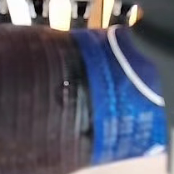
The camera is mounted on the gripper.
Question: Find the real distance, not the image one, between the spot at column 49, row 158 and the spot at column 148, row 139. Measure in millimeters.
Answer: 34 millimeters

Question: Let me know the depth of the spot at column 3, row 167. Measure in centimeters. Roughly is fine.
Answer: 7 centimeters

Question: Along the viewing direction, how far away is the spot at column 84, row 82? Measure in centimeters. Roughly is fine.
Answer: 8 centimeters

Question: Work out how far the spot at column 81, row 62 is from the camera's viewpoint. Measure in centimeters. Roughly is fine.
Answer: 8 centimeters

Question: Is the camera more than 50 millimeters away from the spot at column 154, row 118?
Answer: yep

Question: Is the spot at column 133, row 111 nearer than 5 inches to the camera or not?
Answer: yep

